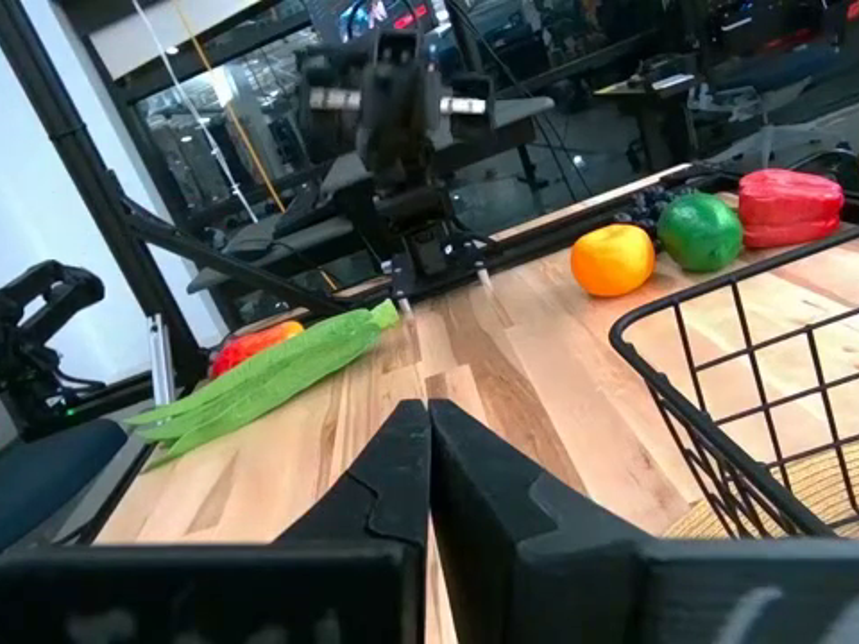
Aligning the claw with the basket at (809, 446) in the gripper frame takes 225 mm to the right and 118 mm down.
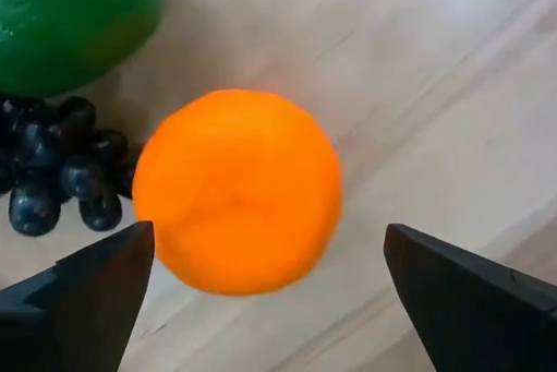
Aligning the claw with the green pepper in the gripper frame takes 73 mm to the left and 59 mm up.
